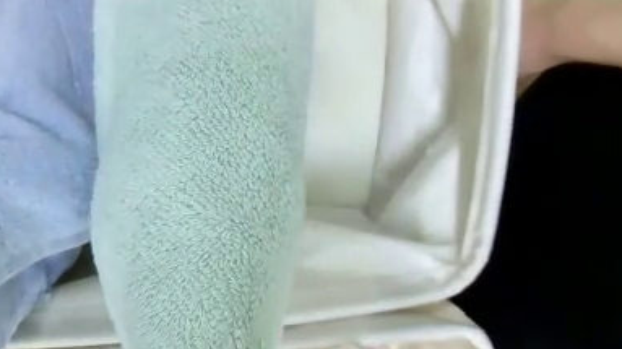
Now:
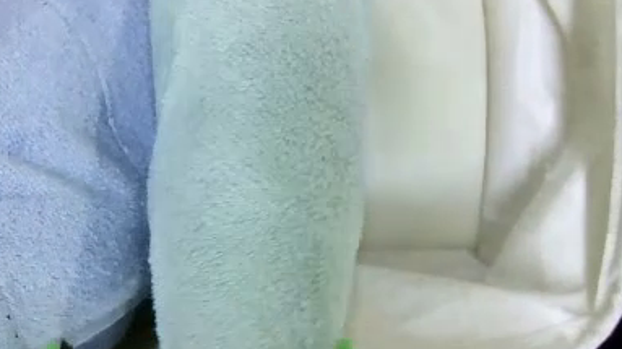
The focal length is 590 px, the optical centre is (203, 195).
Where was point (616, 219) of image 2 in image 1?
[480, 189]
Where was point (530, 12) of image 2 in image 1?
[426, 17]
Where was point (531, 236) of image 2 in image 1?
[412, 198]
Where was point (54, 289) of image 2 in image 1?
[32, 210]
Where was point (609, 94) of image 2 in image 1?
[482, 90]
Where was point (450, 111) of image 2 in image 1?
[352, 93]
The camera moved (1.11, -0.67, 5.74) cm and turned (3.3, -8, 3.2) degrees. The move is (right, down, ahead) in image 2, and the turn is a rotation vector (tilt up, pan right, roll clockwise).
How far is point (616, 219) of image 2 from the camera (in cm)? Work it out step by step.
Same point in image 1: (480, 189)
Lens distortion: too large to triangulate
Depth by eye ≈ 19.6 cm
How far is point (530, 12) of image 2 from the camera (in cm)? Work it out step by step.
Same point in image 1: (426, 17)
Lens distortion: too large to triangulate
Depth by eye ≈ 24.2 cm
